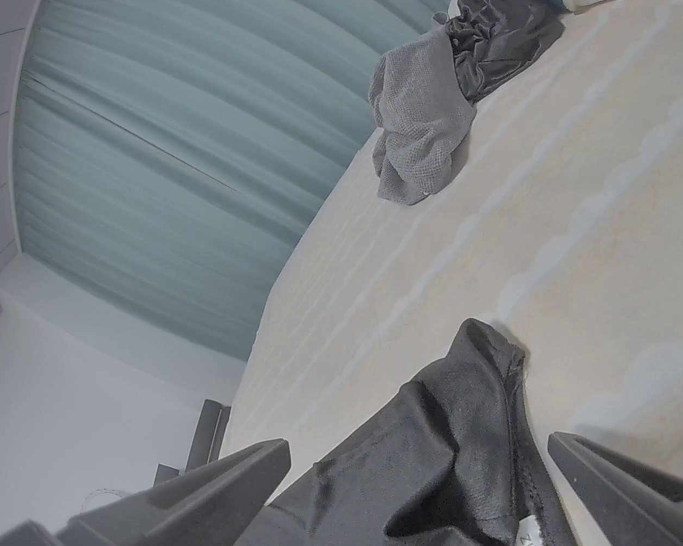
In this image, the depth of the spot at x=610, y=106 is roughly 11.0 cm.
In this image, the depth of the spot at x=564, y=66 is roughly 16.7 cm.
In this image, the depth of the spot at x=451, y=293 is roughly 17.6 cm.
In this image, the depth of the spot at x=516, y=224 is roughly 14.8 cm.
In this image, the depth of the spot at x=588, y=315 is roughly 8.5 cm.
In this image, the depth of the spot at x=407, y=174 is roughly 27.6 cm.
